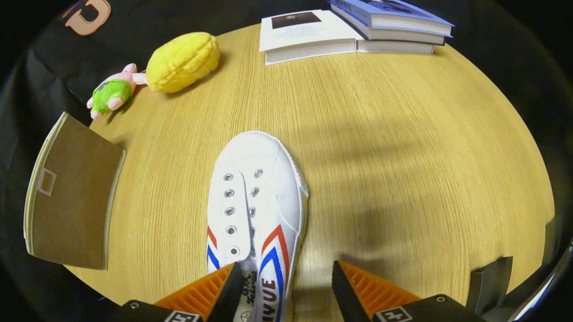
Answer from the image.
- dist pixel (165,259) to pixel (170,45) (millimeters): 404
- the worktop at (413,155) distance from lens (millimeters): 197
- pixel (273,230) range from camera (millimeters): 146
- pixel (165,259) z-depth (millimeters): 203
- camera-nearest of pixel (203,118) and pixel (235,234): pixel (235,234)
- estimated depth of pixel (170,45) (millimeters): 284
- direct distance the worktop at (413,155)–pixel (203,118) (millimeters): 293
